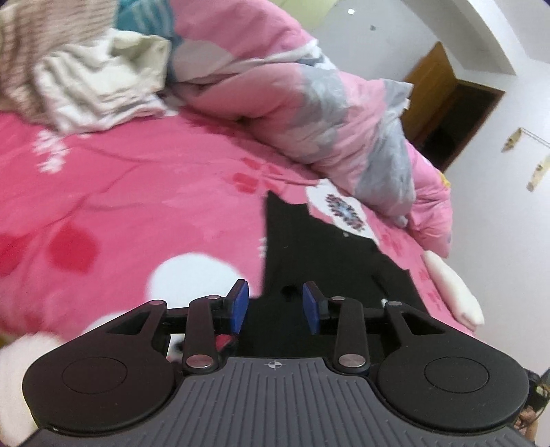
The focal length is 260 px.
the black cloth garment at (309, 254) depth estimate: 0.371 meters.
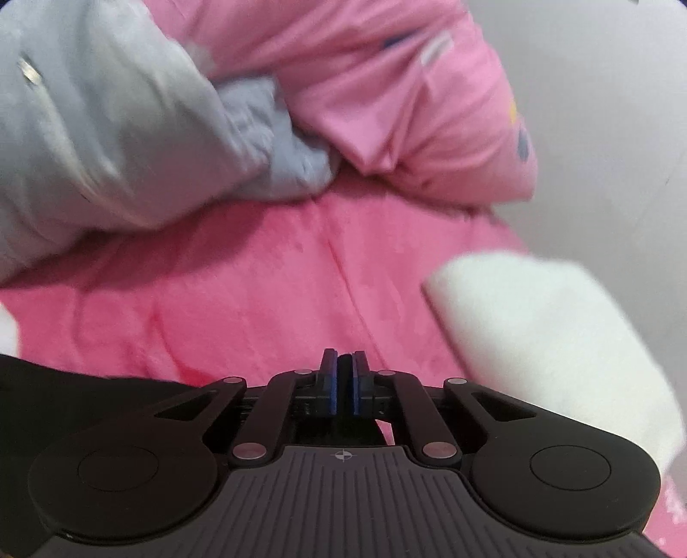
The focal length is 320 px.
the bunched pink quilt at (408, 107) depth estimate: 0.273 meters.
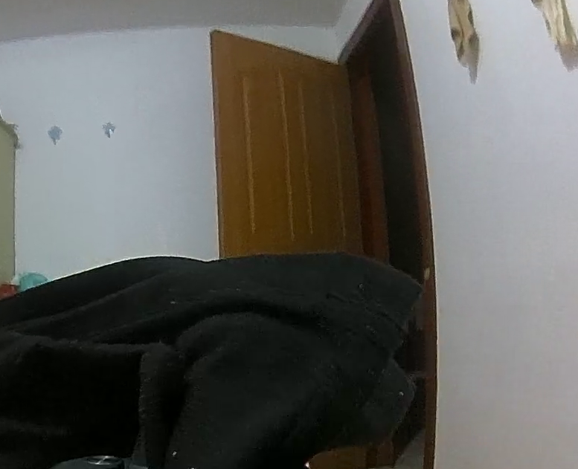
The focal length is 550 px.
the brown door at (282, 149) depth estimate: 2.408 meters.
